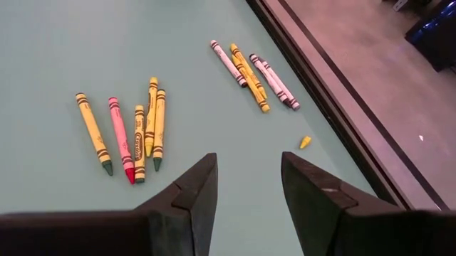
1. Scanning the gripper left-to-right across the camera view, does it line up with the yellow-green crayon at x=157, y=151 after or before crossing where it is now?
A. before
B. after
A
2. If you were moving the yellow-green crayon at x=157, y=151 instead, would you move it left or right, as the camera sees it, to put it dead centre?
A. left
B. right
B
3. To drag the red crayon at x=116, y=116 toward the middle of the image, which side of it do you hold, right or left?
A. left
B. right
B
